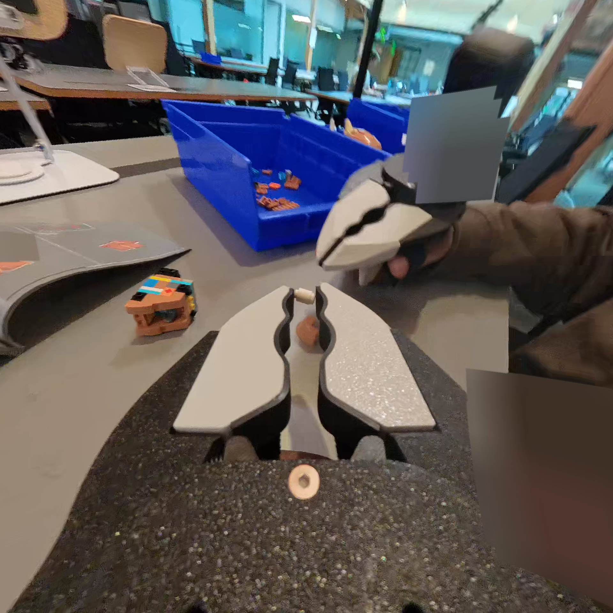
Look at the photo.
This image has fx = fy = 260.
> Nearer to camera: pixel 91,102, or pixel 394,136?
pixel 394,136
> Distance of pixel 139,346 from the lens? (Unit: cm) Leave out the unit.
19.5
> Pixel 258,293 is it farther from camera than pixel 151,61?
no
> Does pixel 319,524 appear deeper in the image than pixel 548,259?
no
